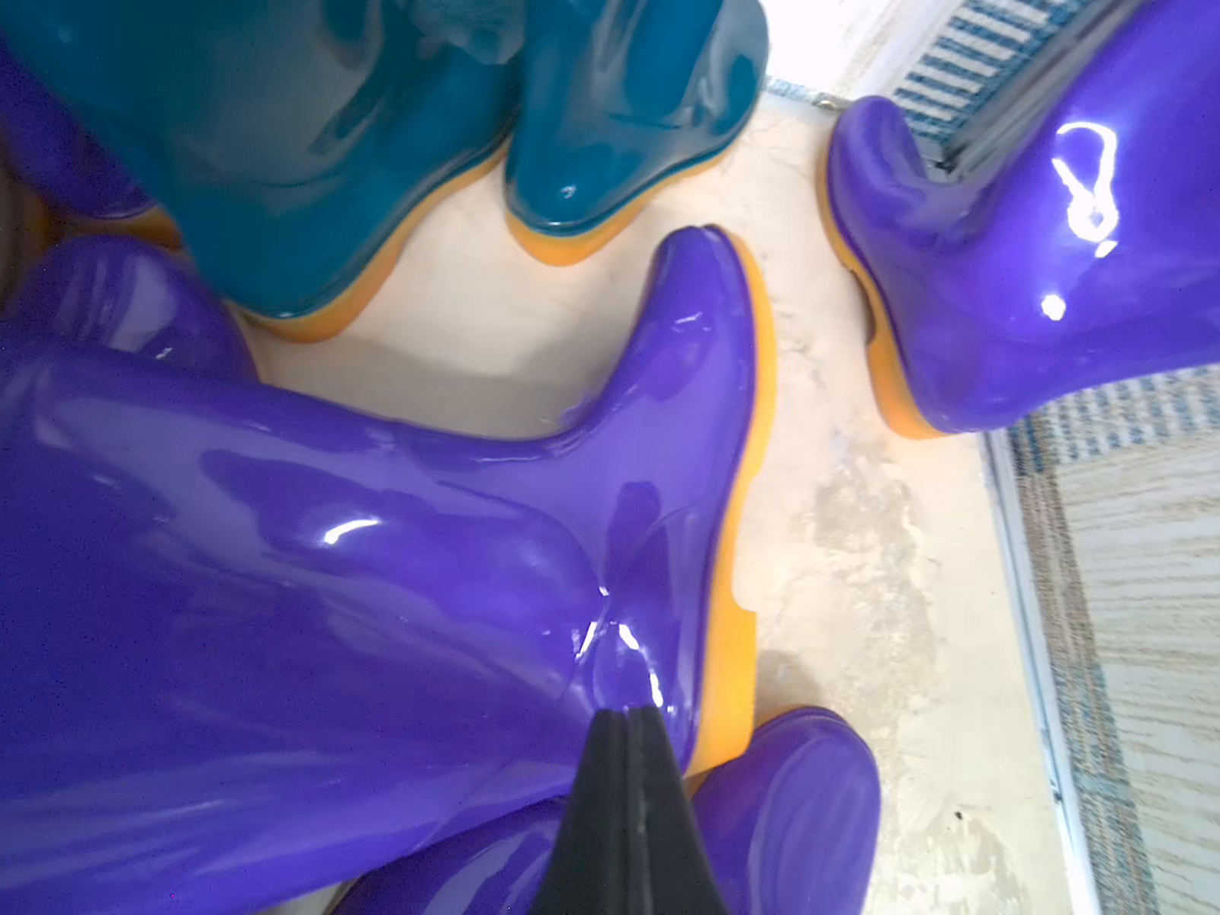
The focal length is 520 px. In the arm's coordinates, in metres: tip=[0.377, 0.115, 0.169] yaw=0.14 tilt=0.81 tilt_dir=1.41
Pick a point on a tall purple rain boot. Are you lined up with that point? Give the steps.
Tall purple rain boot: pixel (1160, 242)
Where the gripper would land if lowered straight down: (527, 672)
Offset right in the picture: about 0.236 m
Offset up in the picture: about 0.166 m
Picture right, in the arm's axes = (cos(yaw), sin(yaw)) = (cos(0.14), sin(0.14)) = (0.990, 0.140)
Picture up, in the arm's axes = (-sin(yaw), cos(yaw)) = (-0.140, 0.990)
Move = offset right * picture right + offset up * picture up = 0.236 * (0.990, 0.140) + 0.166 * (-0.140, 0.990) = (0.210, 0.197) m
New position = tip + move = (0.377, 0.115) + (0.210, 0.197) = (0.587, 0.312) m
Length of the move = sqrt(0.210^2 + 0.197^2) = 0.288 m
Lined up (within 0.02 m)? 0.288 >= 0.02, so no
